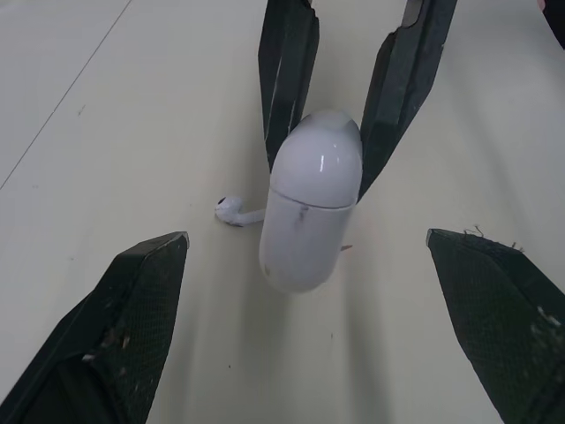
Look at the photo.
The distance between the lens and the case near <310, 203> is 3.0 inches.
From where the picture was taken, the earbud near <231, 210> is about 7.9 inches away.
Relative to the camera, pixel <431, 54> sits at a depth of 3.6 inches.
From the lens, pixel <298, 373> is about 6.2 inches away.
The depth of pixel <65, 275> is 7.8 inches.
